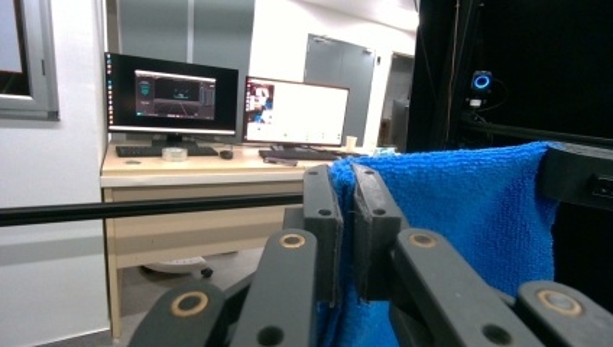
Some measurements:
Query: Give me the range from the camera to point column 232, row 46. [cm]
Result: About 177.8 centimetres.
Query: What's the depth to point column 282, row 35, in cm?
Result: About 451.2 centimetres.
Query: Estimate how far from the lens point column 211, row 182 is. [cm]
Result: About 129.0 centimetres.
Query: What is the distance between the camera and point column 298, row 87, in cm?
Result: About 174.9 centimetres.
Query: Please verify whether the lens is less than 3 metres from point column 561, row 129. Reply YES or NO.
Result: YES.
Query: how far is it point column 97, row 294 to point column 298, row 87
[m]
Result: About 1.331 metres.
